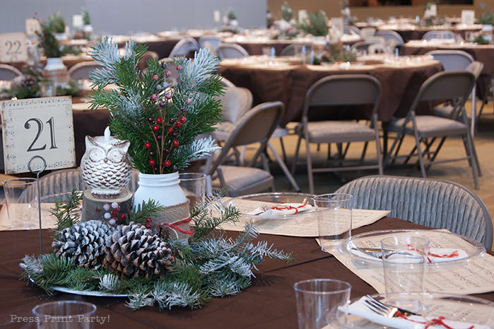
1. Compute the real length of the chair seat cushion at (336, 131).
Best guess, 37 cm.
2. Give me the width of the white ceramic owl figurine, please.
It's about 9 cm across.
3. What's the real length of the table number sign holder at (38, 193), longest dimension?
About 18 cm, I think.
4. Looking at the large pine cone at (136, 253), how wide is it?
9 cm, roughly.
